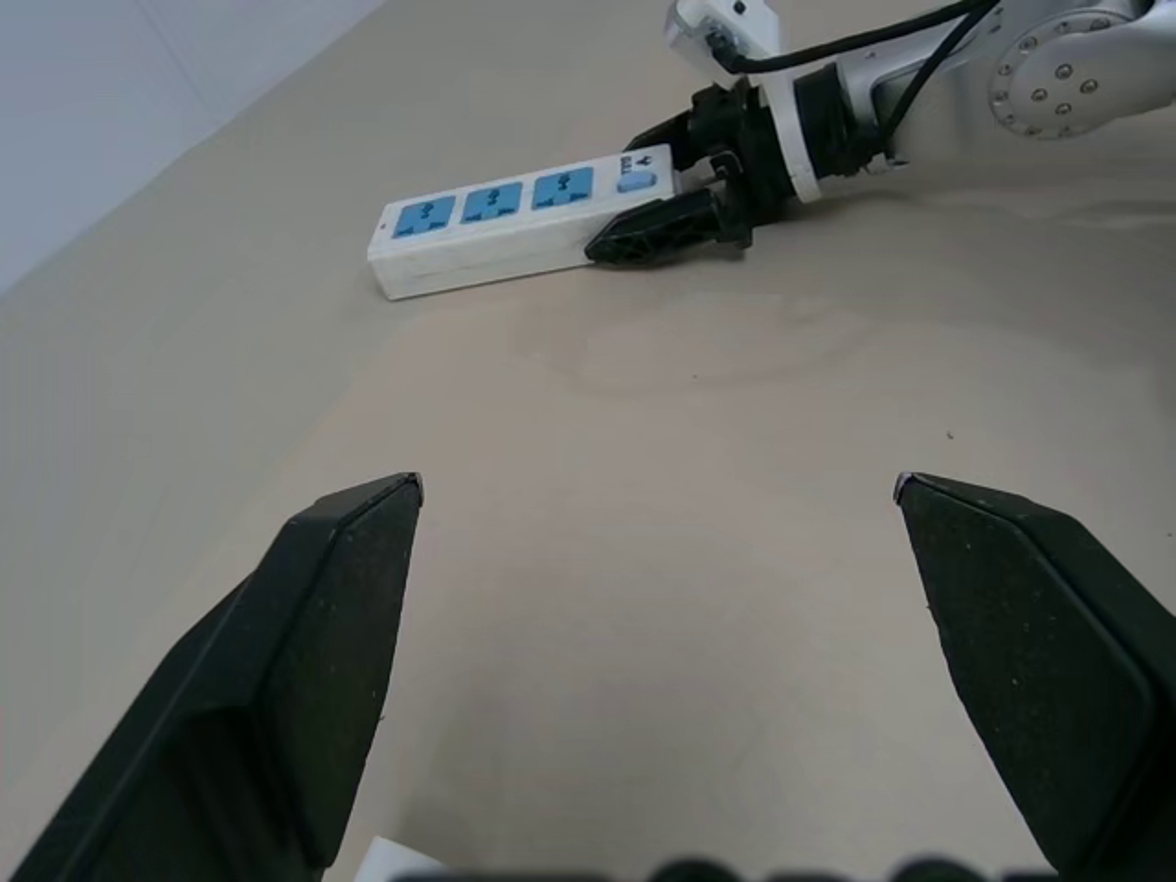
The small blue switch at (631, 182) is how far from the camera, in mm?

377mm

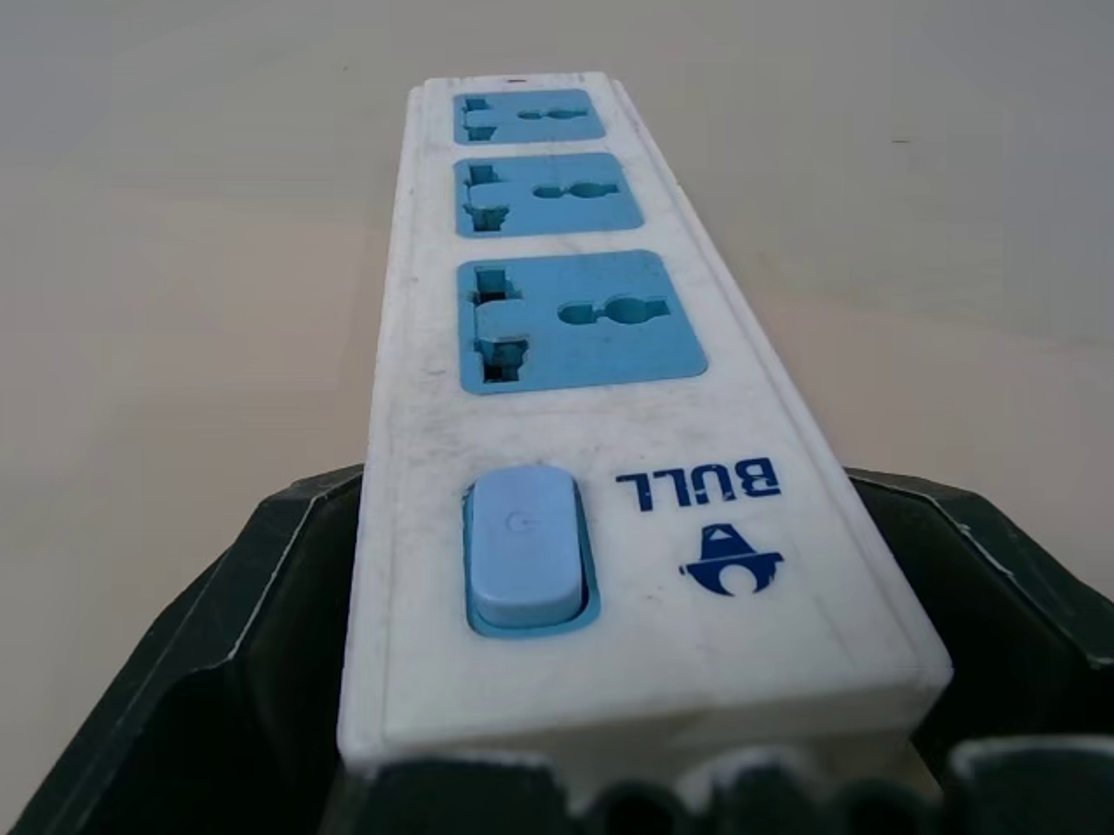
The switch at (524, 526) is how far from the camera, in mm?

67mm

